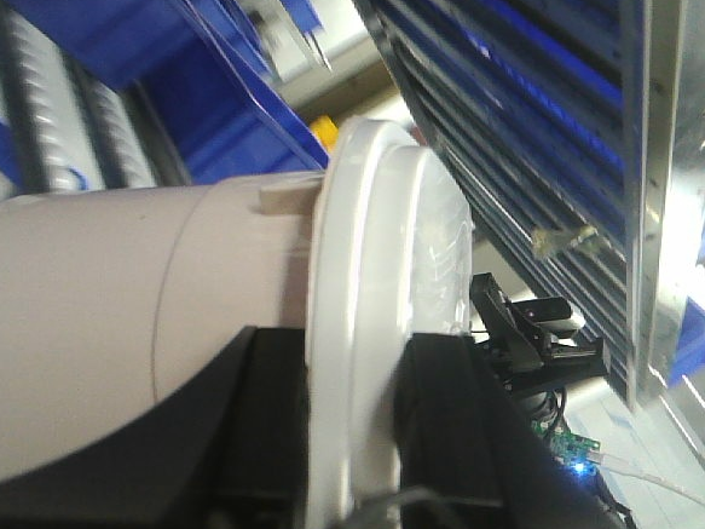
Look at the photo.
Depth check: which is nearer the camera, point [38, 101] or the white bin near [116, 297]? The closer one is the white bin near [116, 297].
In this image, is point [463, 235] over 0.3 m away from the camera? no
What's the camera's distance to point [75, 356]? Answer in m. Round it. Roughly 0.14 m from the viewpoint.
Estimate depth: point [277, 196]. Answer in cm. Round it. 14 cm or so.
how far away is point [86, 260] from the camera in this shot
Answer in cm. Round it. Its depth is about 15 cm.
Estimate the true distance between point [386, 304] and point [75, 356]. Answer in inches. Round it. Roughly 3 in.
